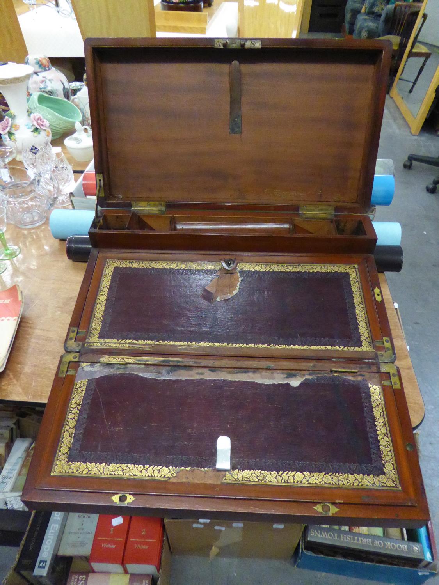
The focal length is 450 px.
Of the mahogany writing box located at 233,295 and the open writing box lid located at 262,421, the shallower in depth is the open writing box lid.
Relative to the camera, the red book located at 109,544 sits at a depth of 68.1 centimeters.
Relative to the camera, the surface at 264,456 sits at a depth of 50.7 centimeters.
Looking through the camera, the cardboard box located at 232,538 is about 75.1 centimeters away.
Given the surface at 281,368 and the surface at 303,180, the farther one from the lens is the surface at 303,180.
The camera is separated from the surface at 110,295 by 63.2 centimeters.
